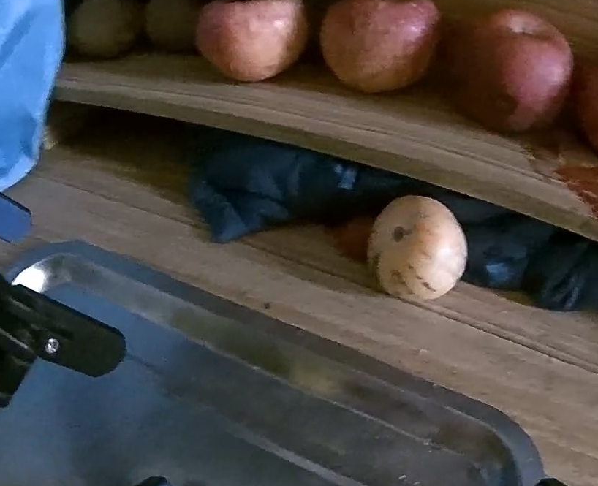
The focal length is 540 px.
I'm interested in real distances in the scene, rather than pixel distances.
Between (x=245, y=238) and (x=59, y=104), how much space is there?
0.696 feet

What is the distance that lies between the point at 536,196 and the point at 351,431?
0.441 feet

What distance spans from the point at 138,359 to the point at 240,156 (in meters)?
0.126

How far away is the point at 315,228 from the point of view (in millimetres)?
318

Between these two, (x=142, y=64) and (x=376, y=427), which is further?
(x=142, y=64)

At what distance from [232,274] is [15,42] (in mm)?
227

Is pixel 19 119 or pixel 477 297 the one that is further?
pixel 19 119

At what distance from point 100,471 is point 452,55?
26.2 cm

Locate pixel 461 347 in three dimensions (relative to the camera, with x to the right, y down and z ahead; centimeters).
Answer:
(7.8, 4.9, 25.1)

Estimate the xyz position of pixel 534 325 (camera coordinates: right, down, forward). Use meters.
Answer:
(0.120, 0.039, 0.258)

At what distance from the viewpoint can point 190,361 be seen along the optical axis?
254mm

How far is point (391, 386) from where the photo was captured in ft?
0.732

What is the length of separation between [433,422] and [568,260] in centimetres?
10.9

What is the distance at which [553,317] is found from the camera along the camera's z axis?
0.261 m

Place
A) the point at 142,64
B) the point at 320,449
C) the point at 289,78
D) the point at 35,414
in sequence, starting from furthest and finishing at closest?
the point at 142,64, the point at 289,78, the point at 35,414, the point at 320,449

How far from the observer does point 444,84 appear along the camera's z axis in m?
0.286

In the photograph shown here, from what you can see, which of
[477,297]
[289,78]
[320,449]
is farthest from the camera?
[289,78]

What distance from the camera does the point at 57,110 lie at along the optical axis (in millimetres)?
401

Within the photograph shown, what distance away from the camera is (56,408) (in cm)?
24.2

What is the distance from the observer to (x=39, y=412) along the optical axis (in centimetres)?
24.1

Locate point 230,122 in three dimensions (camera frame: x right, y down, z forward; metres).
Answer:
(-0.038, -0.068, 0.300)

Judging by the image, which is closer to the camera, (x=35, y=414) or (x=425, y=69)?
(x=35, y=414)

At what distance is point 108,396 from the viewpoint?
0.245m
